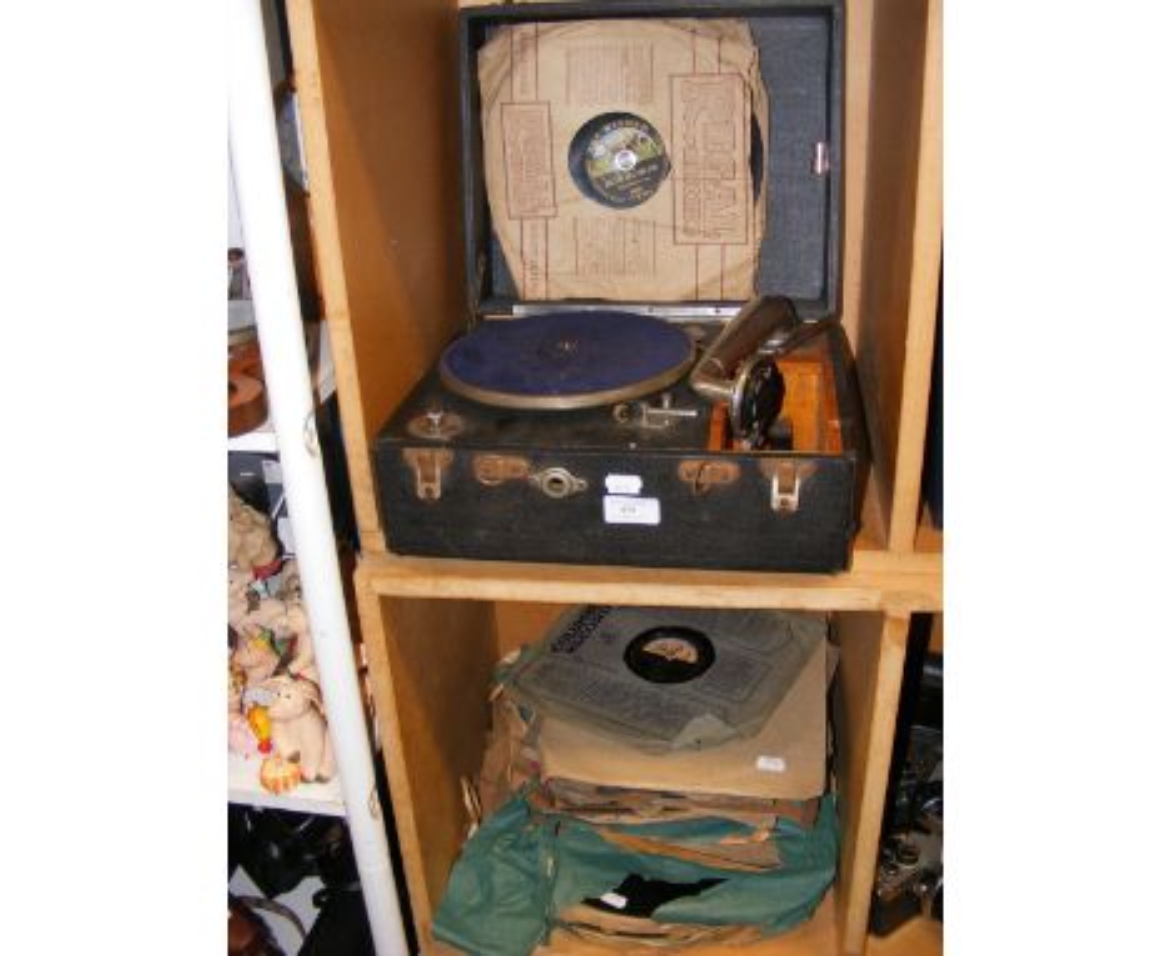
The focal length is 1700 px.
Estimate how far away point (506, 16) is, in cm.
173.3
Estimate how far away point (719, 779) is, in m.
1.774
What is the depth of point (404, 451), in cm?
150.2
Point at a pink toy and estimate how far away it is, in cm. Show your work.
Position in the image: (301, 727)
Edges: (281, 676), (321, 779)
Span in pixels = sqrt((321 - 281)**2 + (779 - 676)**2) = 110 px
Real span ~ 10.9 cm
Depth = focal length * real span / span in pixels = 1700 * 10.9 / 110 = 168.5 cm
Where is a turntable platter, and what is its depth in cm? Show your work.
Position in the image: (566, 359)
Edges: (441, 369), (691, 351)
Span in pixels = sqrt((691 - 441)**2 + (369 - 351)**2) = 251 px
Real span ~ 23.5 cm
Depth = focal length * real span / span in pixels = 1700 * 23.5 / 251 = 159.2 cm
